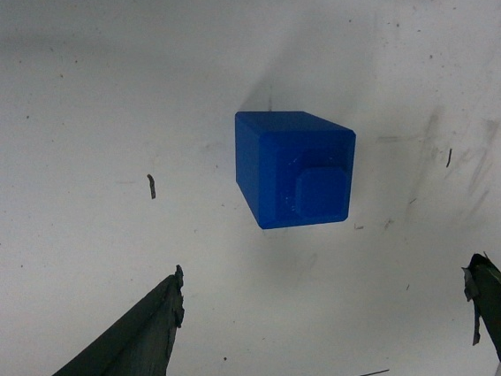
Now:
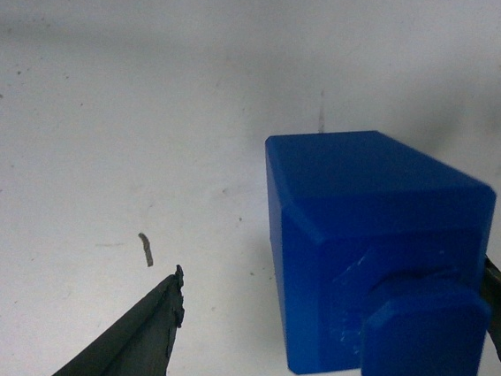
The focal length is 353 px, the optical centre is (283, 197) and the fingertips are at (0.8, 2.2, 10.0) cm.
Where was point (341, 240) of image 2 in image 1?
[285, 151]
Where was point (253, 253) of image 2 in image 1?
[224, 190]
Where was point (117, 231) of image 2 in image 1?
[131, 172]
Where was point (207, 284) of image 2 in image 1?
[193, 212]
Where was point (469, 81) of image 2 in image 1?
[357, 84]
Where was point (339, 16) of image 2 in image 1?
[281, 41]
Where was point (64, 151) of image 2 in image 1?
[100, 115]
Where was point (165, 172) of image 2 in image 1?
[168, 132]
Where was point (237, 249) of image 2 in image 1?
[213, 187]
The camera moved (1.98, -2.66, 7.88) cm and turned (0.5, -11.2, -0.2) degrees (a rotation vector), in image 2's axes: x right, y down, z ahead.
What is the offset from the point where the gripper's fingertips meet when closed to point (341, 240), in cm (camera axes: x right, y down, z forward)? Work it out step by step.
Same point in image 1: (285, 151)
Lens distortion: small
Corrected for the turn = (285, 151) rotated by (-0.5, 11.2, 0.2) degrees = (355, 153)
Parallax in y = 153 - 240 = -87 px
Pixels from centre = 153 - 197 = -44 px
Depth = (focal length * move down - pixels from centre * move ahead) / parallax = (353 * (-2.66) - (-44) * 7.88) / (-87) = (-938.98 - (-346.72)) / (-87) = -592.26 / (-87) = 6.8 cm
Right of the camera = (x - centre x) * depth / focal length = (341 - 283) * 6.8 / 353 = 1.1 cm
Down from the camera = (y - centre y) * depth / focal length = (240 - 197) * 6.8 / 353 = 0.8 cm
From the fingertips = (right, down, depth) - fingertips = (1.1, 0.8, 6.8) - (0.8, 2.2, 10.0) = (0.3, -1.4, -3.2) cm
Between the fingers? no
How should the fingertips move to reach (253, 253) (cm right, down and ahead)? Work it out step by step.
Same point in image 1: (224, 190)
Lens distortion: small
Corrected for the turn = (224, 190) rotated by (-0.5, 11.2, 0.2) degrees = (294, 193)
Parallax in y = 193 - 253 = -60 px
Pixels from centre = 193 - 197 = -4 px
Depth = (focal length * move down - pixels from centre * move ahead) / parallax = (353 * (-2.66) - (-4) * 7.88) / (-60) = (-938.98 - (-31.52)) / (-60) = -907.46 / (-60) = 15.1 cm
Right of the camera = (x - centre x) * depth / focal length = (253 - 283) * 15.1 / 353 = -1.3 cm
Down from the camera = (y - centre y) * depth / focal length = (253 - 197) * 15.1 / 353 = 2.4 cm
From the fingertips = (right, down, depth) - fingertips = (-1.3, 2.4, 15.1) - (0.8, 2.2, 10.0) = (-2.1, 0.2, 5.1) cm
Between the fingers? no
